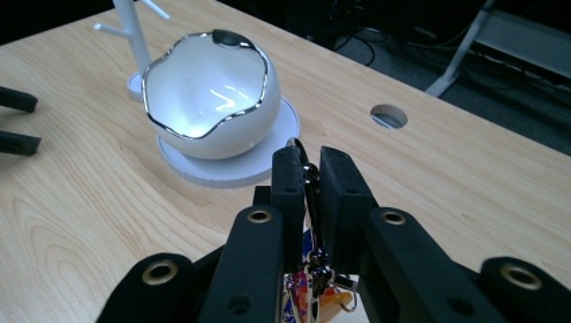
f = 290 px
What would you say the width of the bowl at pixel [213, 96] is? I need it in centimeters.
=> 12.4 centimeters
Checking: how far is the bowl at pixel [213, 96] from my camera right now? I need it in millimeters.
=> 339 millimeters
